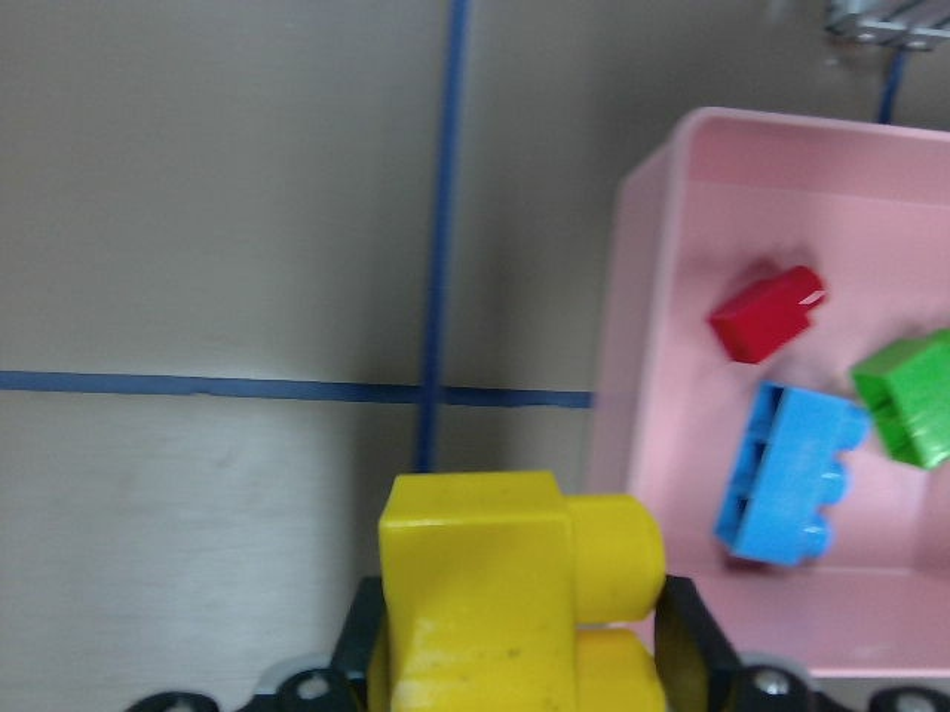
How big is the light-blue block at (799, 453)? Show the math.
Physical span: about 9.4 cm
Endpoints: (767, 561), (818, 393)
Apparent span = sqrt((818 - 767)^2 + (561 - 393)^2) = 176 px
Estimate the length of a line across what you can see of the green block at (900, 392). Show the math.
Physical span: about 6.9 cm
Endpoints: (900, 340), (900, 460)
Apparent span = 460 - 340 = 120 px
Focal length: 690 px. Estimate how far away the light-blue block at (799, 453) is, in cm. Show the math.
Depth = focal length * physical span / apparent span = 690 * 9.4 / 176 = 36.9 cm
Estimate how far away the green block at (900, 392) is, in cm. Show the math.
Depth = focal length * physical span / apparent span = 690 * 6.9 / 120 = 39.7 cm
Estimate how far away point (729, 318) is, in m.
0.359
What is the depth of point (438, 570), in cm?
13.5
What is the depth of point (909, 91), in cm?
39.0
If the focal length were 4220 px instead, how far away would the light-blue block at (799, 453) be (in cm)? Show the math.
Depth = focal length * physical span / apparent span = 4220 * 9.4 / 176 = 225.4 cm
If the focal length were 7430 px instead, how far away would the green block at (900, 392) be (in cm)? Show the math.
Depth = focal length * physical span / apparent span = 7430 * 6.9 / 120 = 427.2 cm
